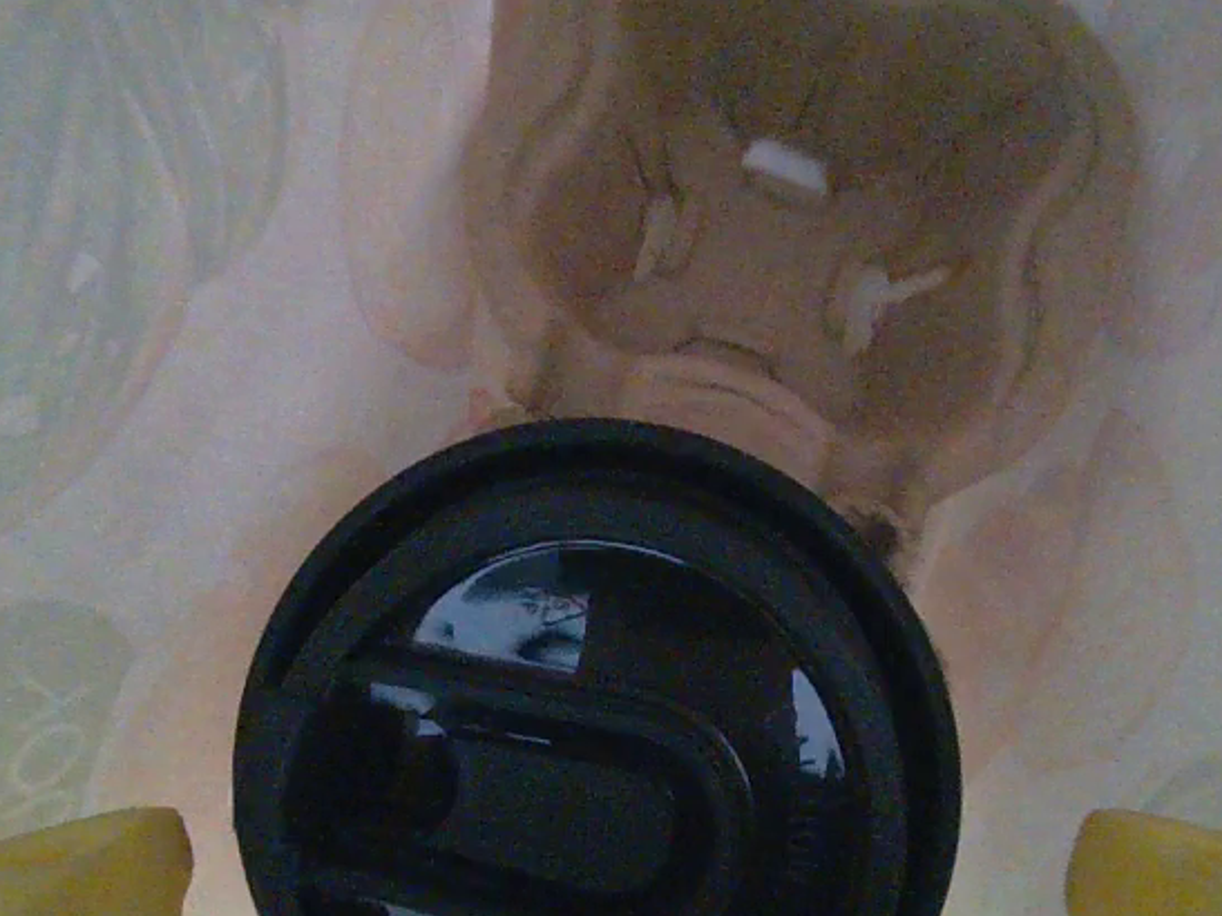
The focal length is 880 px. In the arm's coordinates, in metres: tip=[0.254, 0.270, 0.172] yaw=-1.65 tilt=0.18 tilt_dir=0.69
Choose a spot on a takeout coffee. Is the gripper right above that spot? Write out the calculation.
Takeout coffee: at (599, 756)
Going straight down, the gripper lands at: (645, 789)
Gap right in the image ≈ -0.005 m
Gap up in the image ≈ 0.003 m
Image right, in the arm's axes = (cos(yaw), sin(yaw)) = (cos(-1.65), sin(-1.65)) = (-0.079, -0.997)
Image up, in the arm's axes = (-sin(yaw), cos(yaw)) = (0.997, -0.079)
Move = gap right · image right + gap up · image up = -0.005 · (-0.079, -0.997) + 0.003 · (0.997, -0.079) = (0.003, 0.005) m
Goal = tip + move = (0.254, 0.270) + (0.003, 0.005) = (0.257, 0.275) m
Distance to move = √(0.003² + 0.005²) = 0.006 m
Lined up (within 0.02 m)? 0.006 < 0.02, so yes
